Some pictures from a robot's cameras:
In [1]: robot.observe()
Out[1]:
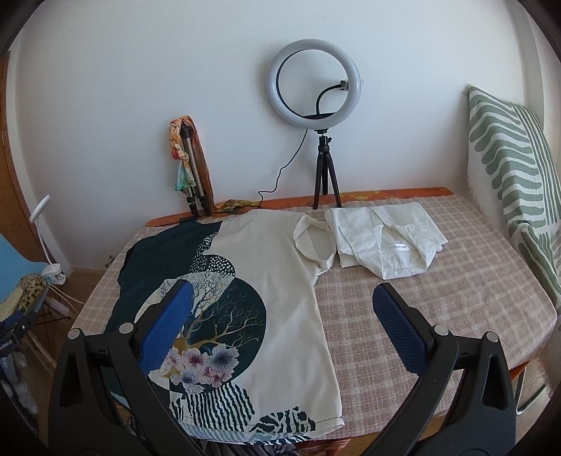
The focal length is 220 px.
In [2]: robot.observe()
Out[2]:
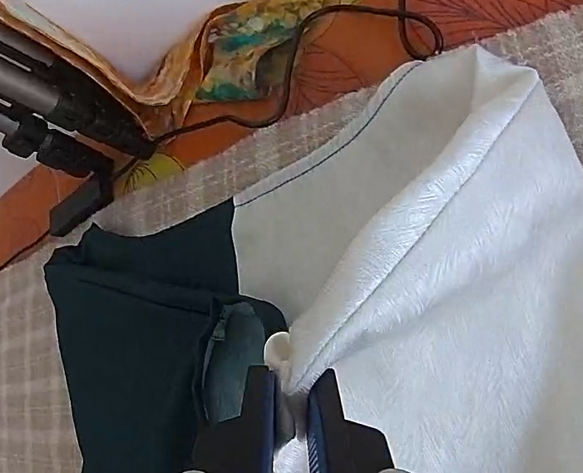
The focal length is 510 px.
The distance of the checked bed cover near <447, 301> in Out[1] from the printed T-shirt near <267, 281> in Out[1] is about 0.346 m.
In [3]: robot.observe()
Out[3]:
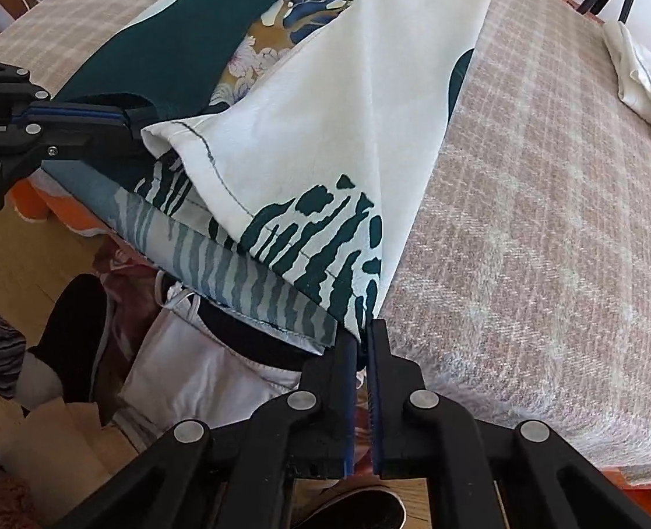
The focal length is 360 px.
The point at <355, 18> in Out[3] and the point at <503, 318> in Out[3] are 0.200 m apart.
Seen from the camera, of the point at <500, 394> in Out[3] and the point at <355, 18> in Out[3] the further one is the point at <355, 18> in Out[3].
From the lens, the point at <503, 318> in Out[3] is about 0.149 m away.
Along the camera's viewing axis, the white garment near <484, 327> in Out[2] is 0.146 m out.
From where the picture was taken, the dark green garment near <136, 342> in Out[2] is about 0.245 m away.
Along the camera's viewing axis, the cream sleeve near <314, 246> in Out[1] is 0.478 m out.
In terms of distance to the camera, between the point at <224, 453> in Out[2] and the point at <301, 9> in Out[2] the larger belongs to the point at <301, 9> in Out[2].
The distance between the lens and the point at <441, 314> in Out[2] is 0.146 m.
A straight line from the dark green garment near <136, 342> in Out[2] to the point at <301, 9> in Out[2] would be 0.190 m long.
